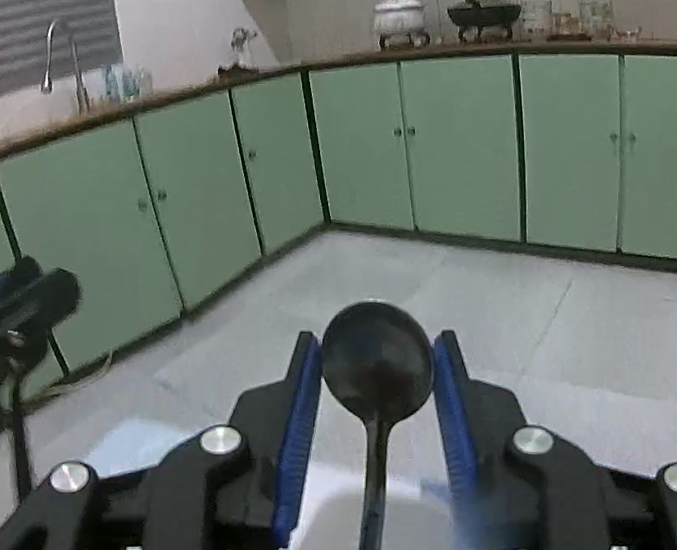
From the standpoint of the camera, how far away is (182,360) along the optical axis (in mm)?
1562

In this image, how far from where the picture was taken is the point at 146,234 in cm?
156.9

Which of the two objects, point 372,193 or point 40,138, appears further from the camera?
point 372,193

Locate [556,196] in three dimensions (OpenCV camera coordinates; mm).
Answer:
(770, -268, 1646)

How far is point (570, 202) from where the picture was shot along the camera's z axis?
1.621 metres

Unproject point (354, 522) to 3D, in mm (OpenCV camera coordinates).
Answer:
(6, 135, 249)

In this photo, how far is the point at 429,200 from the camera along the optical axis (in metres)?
1.983

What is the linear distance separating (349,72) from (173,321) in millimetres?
1203

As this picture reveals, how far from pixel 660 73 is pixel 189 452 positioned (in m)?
1.657

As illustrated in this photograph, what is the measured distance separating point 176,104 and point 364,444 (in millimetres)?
1228

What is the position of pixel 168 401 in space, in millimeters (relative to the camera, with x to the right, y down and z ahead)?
(-495, 373, 1372)

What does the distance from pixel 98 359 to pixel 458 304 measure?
1.215 meters

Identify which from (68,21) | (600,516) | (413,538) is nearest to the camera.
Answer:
(600,516)

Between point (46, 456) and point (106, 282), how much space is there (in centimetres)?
58.7

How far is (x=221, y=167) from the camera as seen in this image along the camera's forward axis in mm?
1794

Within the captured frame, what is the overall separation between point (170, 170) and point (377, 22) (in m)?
1.081

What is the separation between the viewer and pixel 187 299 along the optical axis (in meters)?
1.743

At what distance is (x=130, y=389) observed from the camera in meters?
1.446

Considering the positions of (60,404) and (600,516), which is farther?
(60,404)

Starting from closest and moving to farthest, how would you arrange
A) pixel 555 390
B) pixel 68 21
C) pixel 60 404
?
1. pixel 555 390
2. pixel 60 404
3. pixel 68 21

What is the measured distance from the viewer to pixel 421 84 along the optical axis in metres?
1.762

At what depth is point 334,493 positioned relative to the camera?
0.264 m

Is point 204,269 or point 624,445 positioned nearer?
point 624,445
